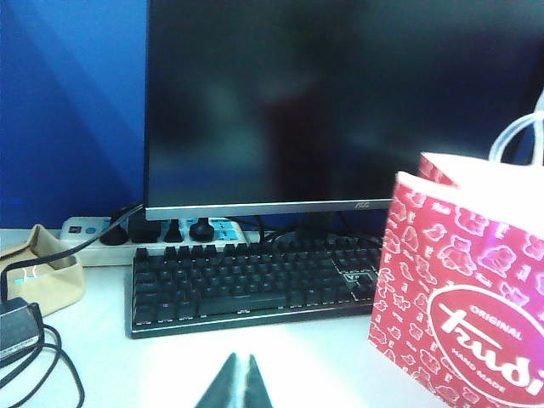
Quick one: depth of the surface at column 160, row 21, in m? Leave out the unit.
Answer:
0.369
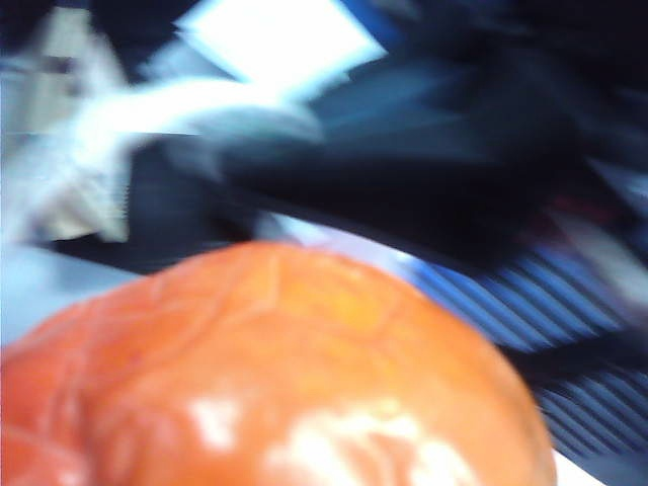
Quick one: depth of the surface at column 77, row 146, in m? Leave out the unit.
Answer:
0.418
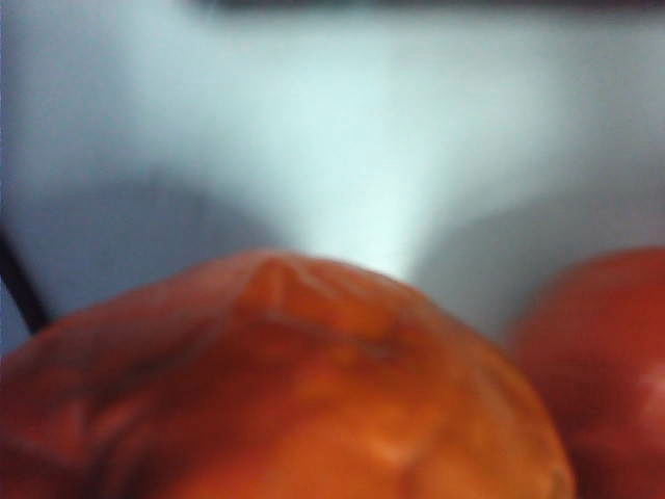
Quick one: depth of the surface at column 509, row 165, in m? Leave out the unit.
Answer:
0.136
